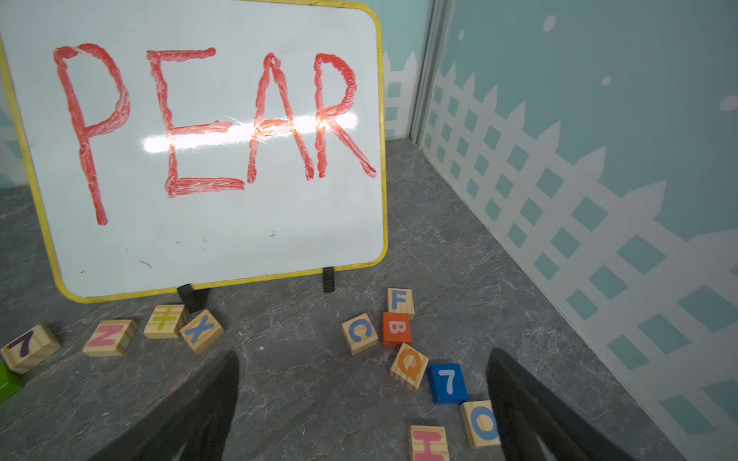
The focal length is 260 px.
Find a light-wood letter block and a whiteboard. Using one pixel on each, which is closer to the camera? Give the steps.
Light-wood letter block: pixel (108, 341), depth ≈ 25.4 cm
Whiteboard: pixel (283, 224), depth ≈ 29.8 cm
Compare the depths: 25.4 < 29.8
Answer: light-wood letter block
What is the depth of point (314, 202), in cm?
30.2
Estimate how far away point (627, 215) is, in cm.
27.5
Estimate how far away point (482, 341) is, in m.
0.289
